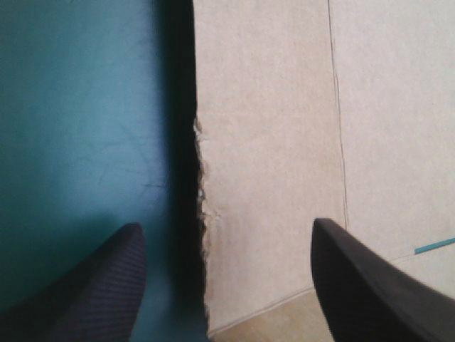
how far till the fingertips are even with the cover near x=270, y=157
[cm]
5.2 cm ahead.

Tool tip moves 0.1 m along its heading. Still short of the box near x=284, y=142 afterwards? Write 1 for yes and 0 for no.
0

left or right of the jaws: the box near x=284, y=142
Right!

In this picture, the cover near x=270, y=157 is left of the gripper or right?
Should be right.

